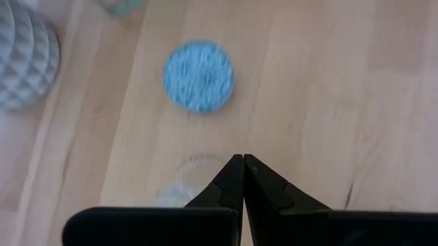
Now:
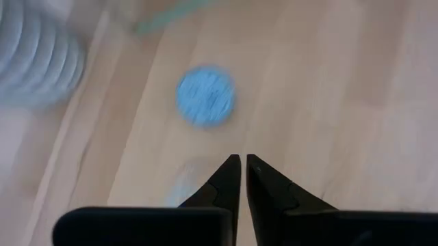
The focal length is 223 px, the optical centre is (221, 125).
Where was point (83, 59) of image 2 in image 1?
[58, 48]
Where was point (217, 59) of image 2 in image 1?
[212, 33]
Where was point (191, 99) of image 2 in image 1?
[183, 79]
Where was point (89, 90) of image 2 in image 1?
[68, 83]
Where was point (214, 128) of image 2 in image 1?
[214, 114]
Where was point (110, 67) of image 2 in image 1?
[89, 55]
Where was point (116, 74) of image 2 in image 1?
[97, 62]
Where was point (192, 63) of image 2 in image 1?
[183, 40]
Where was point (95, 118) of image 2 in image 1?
[77, 115]
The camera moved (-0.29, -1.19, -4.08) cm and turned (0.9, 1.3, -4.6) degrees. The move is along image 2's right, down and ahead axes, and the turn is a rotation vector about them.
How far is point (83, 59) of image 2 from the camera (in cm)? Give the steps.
Match in image 1: (58, 48)
Lens distortion: small
Without the rotation = (58, 48) rotated by (-0.9, -1.3, 4.6) degrees = (58, 38)
Shift in x = 58 - 83 = -25 px
Pixels from centre = 58 - 221 = -163 px
Depth = (focal length * move right - pixels from centre * move ahead) / shift = (223 * (-0.29) - (-163) * (-4.08)) / (-25) = (-64.67 - 665.04) / (-25) = -729.71 / (-25) = 29.2 cm
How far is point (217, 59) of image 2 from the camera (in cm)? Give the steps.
Match in image 1: (212, 33)
Lens distortion: small
Without the rotation = (212, 33) rotated by (-0.9, -1.3, 4.6) degrees = (214, 36)
Shift in y = 36 - 59 = -23 px
Pixels from centre = 36 - 125 = -89 px
Depth = (focal length * move down - pixels from centre * move ahead) / shift = (223 * (-1.19) - (-89) * (-4.08)) / (-23) = (-265.37 - 363.12) / (-23) = -628.49 / (-23) = 27.3 cm
